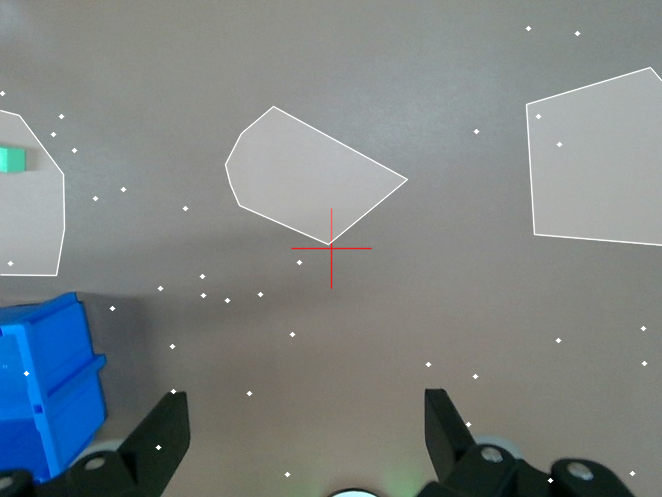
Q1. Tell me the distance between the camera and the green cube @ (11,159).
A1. The green cube @ (11,159) sits about 59.7 cm away.

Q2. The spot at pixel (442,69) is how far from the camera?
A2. 59.2 cm from the camera.

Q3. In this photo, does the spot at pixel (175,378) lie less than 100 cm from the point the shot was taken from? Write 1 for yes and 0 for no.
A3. 1

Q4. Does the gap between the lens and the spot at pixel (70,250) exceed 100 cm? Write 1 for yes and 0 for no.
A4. 0

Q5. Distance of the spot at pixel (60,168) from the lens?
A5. Somewhere near 63.1 cm.

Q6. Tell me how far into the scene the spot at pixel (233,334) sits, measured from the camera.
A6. Approximately 68.4 cm.

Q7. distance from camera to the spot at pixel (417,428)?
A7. Roughly 71.4 cm.

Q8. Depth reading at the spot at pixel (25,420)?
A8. Estimated at 70.1 cm.

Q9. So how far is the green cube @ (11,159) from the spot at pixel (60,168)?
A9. Roughly 6.1 cm.

